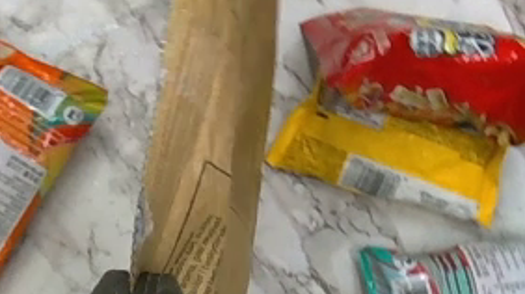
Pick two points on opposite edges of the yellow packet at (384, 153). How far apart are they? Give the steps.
Real span ≈ 12.1 cm
Edge pixels: (283, 125), (498, 186)
Apparent span = √((498 - 283)² + (186 - 125)²) = 223 px
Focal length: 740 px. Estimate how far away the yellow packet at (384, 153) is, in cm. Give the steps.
Depth = focal length · real span / apparent span = 740 · 12.1 / 223 = 40.2 cm
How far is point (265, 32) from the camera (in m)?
0.173
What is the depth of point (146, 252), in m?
0.142
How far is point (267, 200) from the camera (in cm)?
42.3
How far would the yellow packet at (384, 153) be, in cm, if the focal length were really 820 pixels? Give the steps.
Depth = focal length · real span / apparent span = 820 · 12.1 / 223 = 44.5 cm
